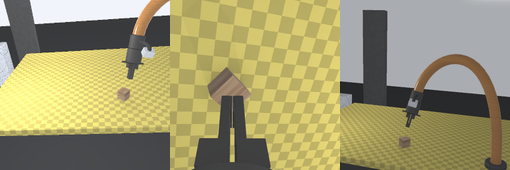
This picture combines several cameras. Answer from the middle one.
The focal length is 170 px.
how far forward along the gripper's pointing direction is the cube relative to the finger tips
=> 2.5 in
What is the lateral distance, with direction, from the gripper tips to the cube?
=> 0.3 in to the left
